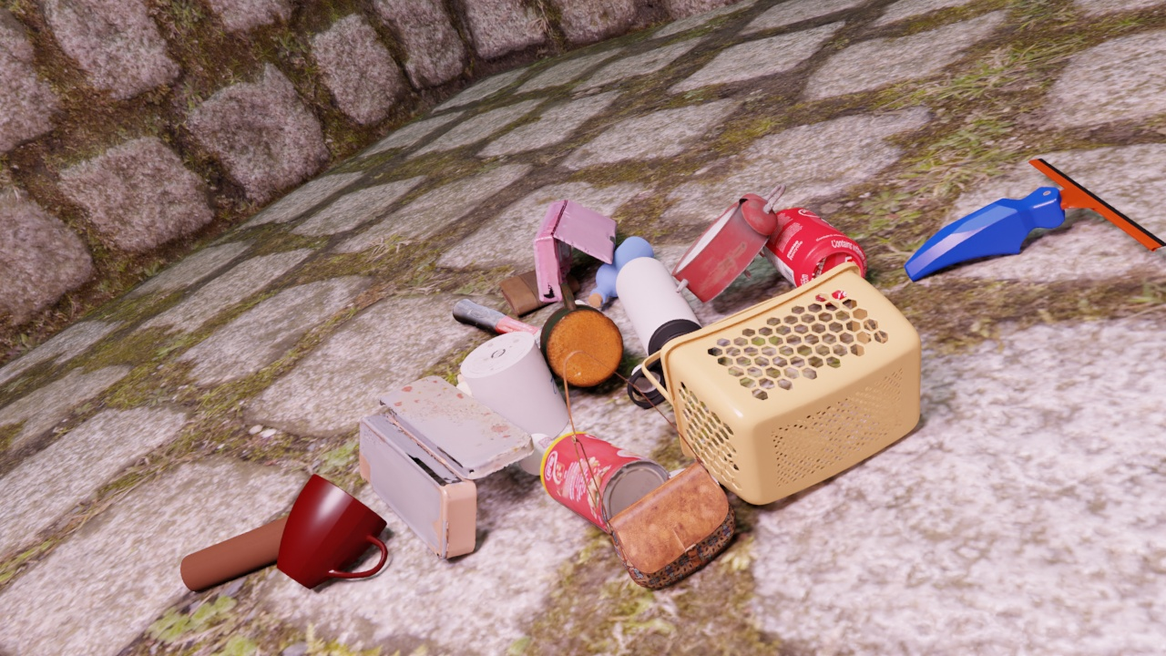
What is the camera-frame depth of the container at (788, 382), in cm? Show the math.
Opposite edges: (681, 440), (918, 335)
True size parallel to the image plane ≈ 21.4 cm
Size in pixels = sqrt((918 - 681)^2 + (440 - 335)^2) = 259 px
Focal length ≈ 840 px
Depth = focal length * true size / size in pixels = 840 * 21.4 / 259 = 69.4 cm
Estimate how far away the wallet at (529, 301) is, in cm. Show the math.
Opposite edges: (511, 312), (578, 282)
True size parallel to the image plane ≈ 10.6 cm
Size in pixels = sqrt((578 - 511)^2 + (312 - 282)^2) = 73 px
Depth = focal length * true size / size in pixels = 840 * 10.6 / 73 = 122.0 cm
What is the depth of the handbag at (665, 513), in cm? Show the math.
Opposite edges: (565, 376), (681, 579)
True size parallel to the image plane ≈ 16.8 cm
Size in pixels = sqrt((681 - 565)^2 + (579 - 376)^2) = 234 px
Depth = focal length * true size / size in pixels = 840 * 16.8 / 234 = 60.3 cm
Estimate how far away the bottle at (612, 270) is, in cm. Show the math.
Opposite edges: (646, 240), (588, 302)
True size parallel to the image plane ≈ 11.2 cm
Size in pixels = sqrt((646 - 588)^2 + (302 - 240)^2) = 85 px
Depth = focal length * true size / size in pixels = 840 * 11.2 / 85 = 110.7 cm
